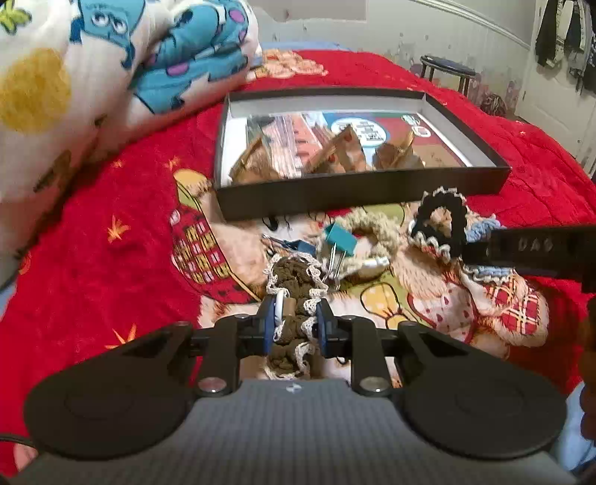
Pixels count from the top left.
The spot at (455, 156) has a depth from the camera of 31 cm.
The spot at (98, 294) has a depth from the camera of 16 cm.
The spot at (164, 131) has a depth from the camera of 37 cm.
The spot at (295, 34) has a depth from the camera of 104 cm.
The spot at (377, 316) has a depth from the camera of 18 cm.
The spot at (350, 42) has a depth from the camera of 114 cm.
